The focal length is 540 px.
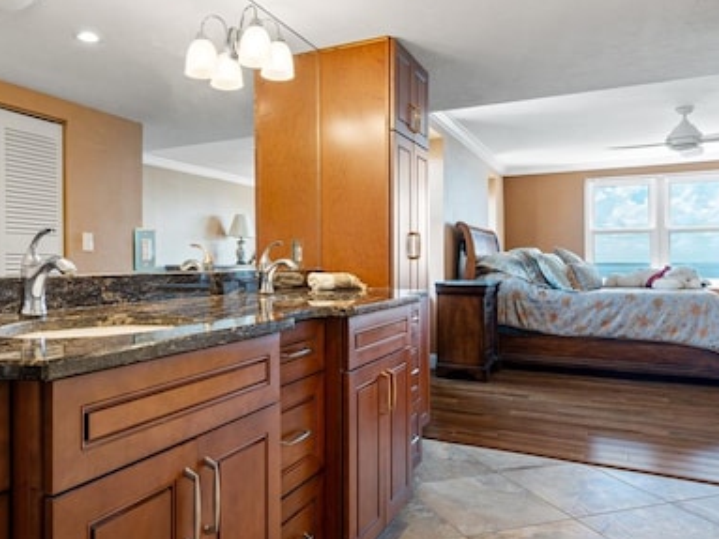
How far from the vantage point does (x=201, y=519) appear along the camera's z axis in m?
0.97

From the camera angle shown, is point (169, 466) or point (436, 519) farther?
point (436, 519)

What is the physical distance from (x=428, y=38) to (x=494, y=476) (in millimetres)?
2173

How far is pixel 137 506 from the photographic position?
836 mm

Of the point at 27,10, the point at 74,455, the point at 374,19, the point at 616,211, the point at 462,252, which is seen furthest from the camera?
the point at 616,211

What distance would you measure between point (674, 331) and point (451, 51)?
3.07 m

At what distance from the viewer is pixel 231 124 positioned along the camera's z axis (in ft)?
7.57

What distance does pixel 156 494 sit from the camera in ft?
2.87

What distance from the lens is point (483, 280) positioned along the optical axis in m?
4.90

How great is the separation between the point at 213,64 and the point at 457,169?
150 inches

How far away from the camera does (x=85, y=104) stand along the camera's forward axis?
1591 mm

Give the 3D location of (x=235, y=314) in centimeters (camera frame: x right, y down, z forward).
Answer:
(-34, 12, 144)

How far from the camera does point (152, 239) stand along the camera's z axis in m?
1.81

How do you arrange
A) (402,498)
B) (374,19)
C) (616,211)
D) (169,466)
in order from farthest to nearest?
(616,211), (374,19), (402,498), (169,466)

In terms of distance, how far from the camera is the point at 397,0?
2.42 meters

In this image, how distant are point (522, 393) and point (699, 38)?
2506 mm

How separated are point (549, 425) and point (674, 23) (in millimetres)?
2236

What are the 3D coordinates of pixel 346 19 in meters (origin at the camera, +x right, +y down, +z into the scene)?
(-0.07, -1.16, 2.59)

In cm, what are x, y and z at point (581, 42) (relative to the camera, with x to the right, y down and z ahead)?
(112, -116, 293)

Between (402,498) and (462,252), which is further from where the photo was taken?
(462,252)

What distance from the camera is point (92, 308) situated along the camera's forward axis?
1.60m

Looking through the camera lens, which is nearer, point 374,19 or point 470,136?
point 374,19

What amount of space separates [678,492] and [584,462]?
418mm
